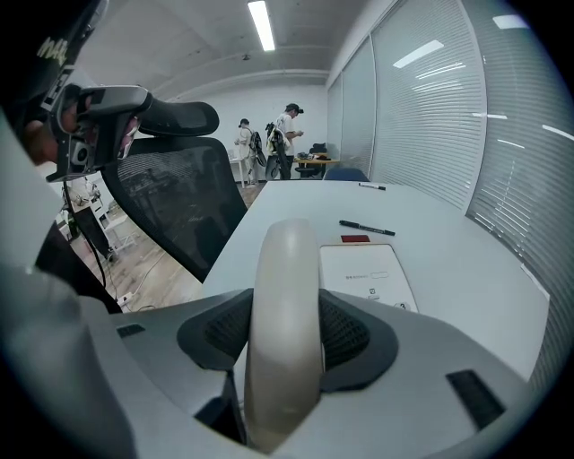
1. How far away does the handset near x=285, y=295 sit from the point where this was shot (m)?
0.08 m.
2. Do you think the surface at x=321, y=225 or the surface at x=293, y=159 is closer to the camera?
The surface at x=321, y=225.
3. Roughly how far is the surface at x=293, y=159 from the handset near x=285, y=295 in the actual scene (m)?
2.29 m.
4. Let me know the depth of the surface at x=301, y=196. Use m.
0.53 m.
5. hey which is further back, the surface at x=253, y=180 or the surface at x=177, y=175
The surface at x=253, y=180.
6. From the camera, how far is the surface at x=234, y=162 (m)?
3.46 m.
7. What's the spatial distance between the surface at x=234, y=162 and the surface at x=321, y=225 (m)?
3.93 m.
